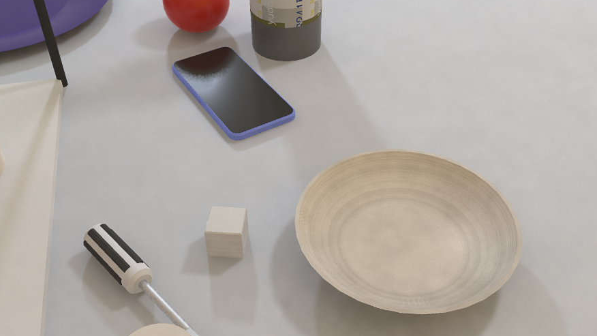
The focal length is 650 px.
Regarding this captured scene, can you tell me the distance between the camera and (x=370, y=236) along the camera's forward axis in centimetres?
49.9

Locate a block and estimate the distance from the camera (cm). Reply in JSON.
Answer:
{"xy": [226, 232], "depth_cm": 47.2}

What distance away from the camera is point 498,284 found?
43.2 cm

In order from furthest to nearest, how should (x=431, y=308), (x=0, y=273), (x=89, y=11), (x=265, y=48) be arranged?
(x=89, y=11), (x=265, y=48), (x=0, y=273), (x=431, y=308)

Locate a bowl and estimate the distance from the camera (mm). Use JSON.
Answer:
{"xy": [408, 231], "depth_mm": 503}

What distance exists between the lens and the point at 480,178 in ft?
1.673

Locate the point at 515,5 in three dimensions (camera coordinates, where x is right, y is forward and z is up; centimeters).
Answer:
(26.1, 78.3, 19.5)

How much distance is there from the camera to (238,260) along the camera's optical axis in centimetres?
48.8

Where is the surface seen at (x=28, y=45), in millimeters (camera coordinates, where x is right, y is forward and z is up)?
(-285, 689, 130)

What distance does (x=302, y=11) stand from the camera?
0.657 metres

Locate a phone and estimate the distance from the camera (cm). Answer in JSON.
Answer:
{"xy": [233, 93], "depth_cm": 63.5}

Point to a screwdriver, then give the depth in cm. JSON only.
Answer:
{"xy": [129, 269], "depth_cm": 45.3}

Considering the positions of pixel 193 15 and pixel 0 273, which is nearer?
pixel 0 273

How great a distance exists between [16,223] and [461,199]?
0.348 m

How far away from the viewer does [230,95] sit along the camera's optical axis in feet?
2.074

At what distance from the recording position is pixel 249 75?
65.7cm

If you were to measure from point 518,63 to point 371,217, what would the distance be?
0.289 meters

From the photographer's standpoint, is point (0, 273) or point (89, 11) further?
point (89, 11)

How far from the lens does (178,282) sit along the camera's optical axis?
1.549ft

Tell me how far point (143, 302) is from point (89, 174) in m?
0.151

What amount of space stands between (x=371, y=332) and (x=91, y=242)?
21.2 centimetres
